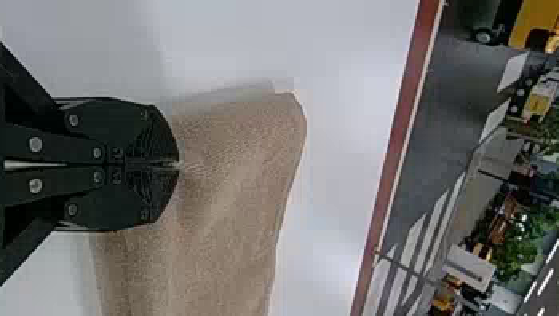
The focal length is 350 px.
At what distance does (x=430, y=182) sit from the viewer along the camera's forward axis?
450.8 cm

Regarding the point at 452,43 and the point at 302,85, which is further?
the point at 452,43

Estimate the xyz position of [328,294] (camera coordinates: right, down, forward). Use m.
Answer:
(0.087, 0.243, 0.606)

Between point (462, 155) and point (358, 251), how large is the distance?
563.6cm

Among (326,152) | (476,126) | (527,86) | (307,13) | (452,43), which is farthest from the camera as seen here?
(527,86)

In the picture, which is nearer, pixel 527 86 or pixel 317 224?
pixel 317 224

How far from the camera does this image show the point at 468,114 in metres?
4.84

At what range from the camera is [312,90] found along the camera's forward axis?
367 mm

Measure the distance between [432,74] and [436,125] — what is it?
2.939ft

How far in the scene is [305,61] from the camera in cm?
34.4

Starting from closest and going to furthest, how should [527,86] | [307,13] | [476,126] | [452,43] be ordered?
[307,13] < [452,43] < [476,126] < [527,86]

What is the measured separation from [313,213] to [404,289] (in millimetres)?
5896

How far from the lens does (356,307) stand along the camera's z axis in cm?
385.4

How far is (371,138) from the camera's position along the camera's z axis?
0.51 meters

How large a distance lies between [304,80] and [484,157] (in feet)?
23.27

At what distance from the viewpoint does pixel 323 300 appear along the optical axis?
23.62 inches

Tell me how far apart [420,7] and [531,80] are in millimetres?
7263

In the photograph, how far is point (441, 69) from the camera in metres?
3.22

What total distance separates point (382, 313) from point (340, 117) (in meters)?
5.27

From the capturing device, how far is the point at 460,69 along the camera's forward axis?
3717 millimetres

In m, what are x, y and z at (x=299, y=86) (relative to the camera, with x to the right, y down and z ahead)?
(0.021, -0.072, 0.353)

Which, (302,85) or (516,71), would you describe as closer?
(302,85)

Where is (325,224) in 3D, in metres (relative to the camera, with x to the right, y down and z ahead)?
(0.066, 0.096, 0.498)
